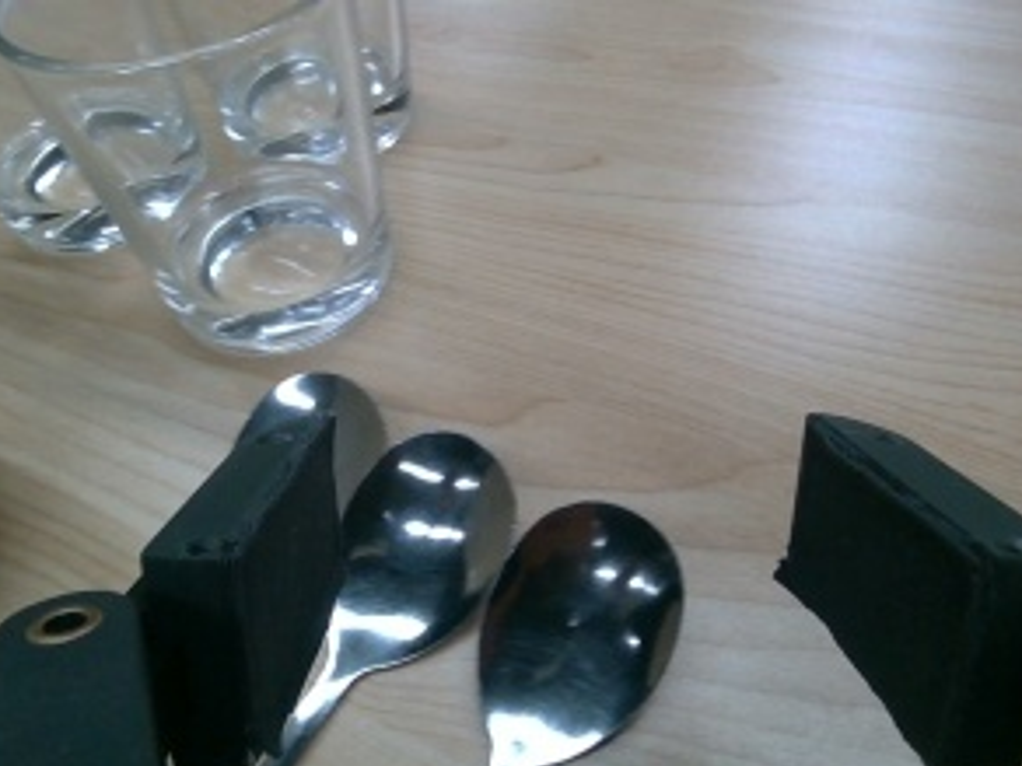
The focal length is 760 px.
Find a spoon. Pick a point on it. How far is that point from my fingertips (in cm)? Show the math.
Where the fingertips would meet: pixel (564, 477), depth ≈ 11.2 cm
Spoon: pixel (582, 620), depth ≈ 13.8 cm
Forward = object depth - fingertip depth = 13.8 - 11.2 = 2.6 cm
Right of the fingertips ≈ 0.5 cm
Down from the fingertips ≈ 2.8 cm
Straight-line distance = √(forward² + right² + down²) = √(2.6² + 0.5² + 2.8²) = 3.9 cm
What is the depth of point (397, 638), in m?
0.151
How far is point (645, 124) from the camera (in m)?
0.253
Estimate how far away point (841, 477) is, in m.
0.089
